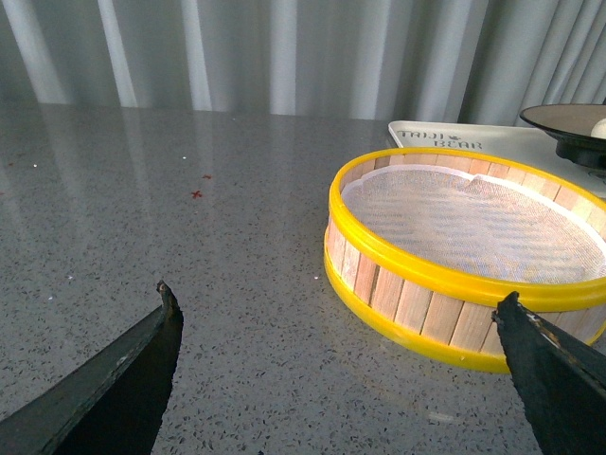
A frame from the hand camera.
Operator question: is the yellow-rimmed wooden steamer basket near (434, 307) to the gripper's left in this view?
Nope
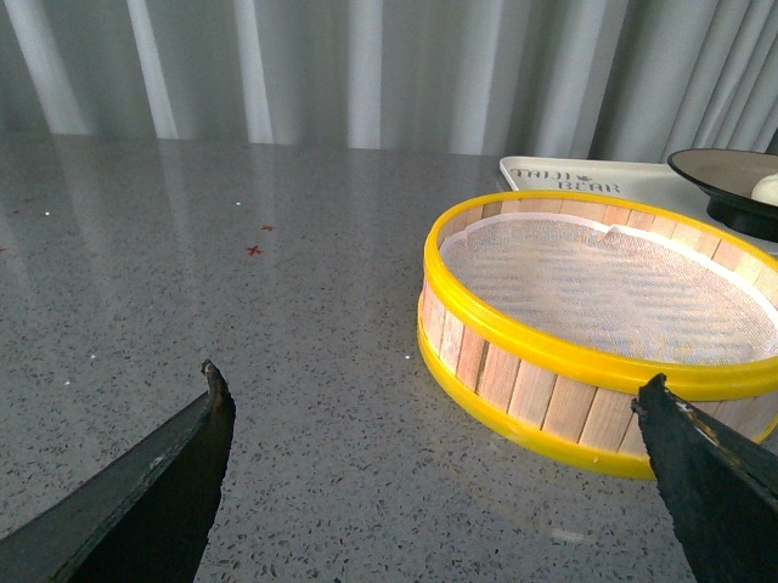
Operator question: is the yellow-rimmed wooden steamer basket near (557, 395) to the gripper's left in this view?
Nope
